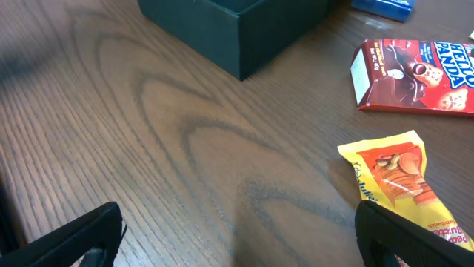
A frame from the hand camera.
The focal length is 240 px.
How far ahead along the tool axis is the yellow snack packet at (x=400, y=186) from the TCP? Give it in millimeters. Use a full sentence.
Looking down the gripper's axis, the fingertips are behind the yellow snack packet at (x=400, y=186) by 69 millimeters.
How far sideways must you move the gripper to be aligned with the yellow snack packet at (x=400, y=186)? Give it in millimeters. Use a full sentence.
Relative to the jaws, the side-to-side position of the yellow snack packet at (x=400, y=186) is 119 millimeters right.
